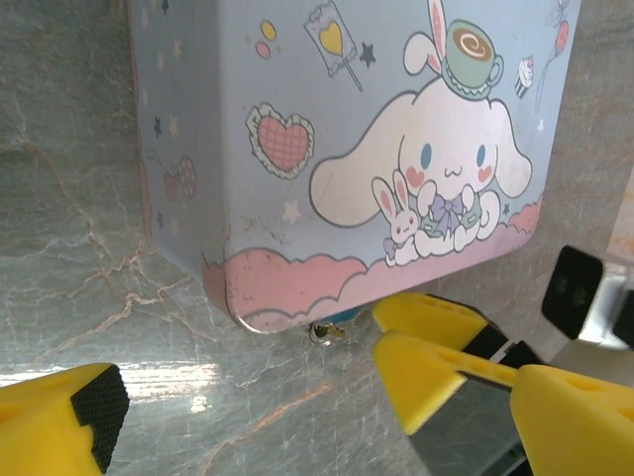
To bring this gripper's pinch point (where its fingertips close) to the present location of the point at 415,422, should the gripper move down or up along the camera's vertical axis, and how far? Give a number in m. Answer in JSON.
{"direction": "down", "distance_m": 0.039}

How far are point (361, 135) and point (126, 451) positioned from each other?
0.161 m

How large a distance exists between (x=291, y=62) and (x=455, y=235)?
9.2cm

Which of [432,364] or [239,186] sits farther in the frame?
[432,364]

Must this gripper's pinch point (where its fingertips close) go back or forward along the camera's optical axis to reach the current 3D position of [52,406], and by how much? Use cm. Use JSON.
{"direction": "back", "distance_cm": 2.3}

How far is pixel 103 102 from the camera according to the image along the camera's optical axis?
13.1cm

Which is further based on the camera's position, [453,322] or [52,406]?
[453,322]

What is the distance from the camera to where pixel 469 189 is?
5.76 inches

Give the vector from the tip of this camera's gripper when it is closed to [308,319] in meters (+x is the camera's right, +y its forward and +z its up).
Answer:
(-0.002, 0.016, 0.012)

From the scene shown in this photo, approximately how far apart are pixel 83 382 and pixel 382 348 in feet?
0.410

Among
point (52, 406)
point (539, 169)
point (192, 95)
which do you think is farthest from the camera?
point (539, 169)

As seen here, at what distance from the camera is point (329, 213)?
10.6 centimetres

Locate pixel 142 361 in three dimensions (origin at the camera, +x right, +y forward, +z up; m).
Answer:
(-0.070, 0.160, -0.050)

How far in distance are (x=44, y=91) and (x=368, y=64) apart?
100 mm

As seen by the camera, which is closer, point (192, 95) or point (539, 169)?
point (192, 95)

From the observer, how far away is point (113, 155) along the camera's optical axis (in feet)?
0.448

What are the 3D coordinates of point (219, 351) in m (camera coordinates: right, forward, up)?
(-0.043, 0.182, -0.053)

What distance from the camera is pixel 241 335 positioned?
188 mm

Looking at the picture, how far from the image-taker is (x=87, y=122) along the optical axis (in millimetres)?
130

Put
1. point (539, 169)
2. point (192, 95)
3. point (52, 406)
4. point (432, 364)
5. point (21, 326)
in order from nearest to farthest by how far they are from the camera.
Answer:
point (52, 406), point (192, 95), point (21, 326), point (432, 364), point (539, 169)

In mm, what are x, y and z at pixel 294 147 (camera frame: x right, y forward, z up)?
(-4, 95, 22)

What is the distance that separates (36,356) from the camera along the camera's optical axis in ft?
0.442

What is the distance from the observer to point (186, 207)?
0.351ft

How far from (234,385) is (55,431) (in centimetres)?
12.7

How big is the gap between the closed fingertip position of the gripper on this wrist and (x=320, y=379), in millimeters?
147

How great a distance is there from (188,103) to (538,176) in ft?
0.530

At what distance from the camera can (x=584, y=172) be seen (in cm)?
44.3
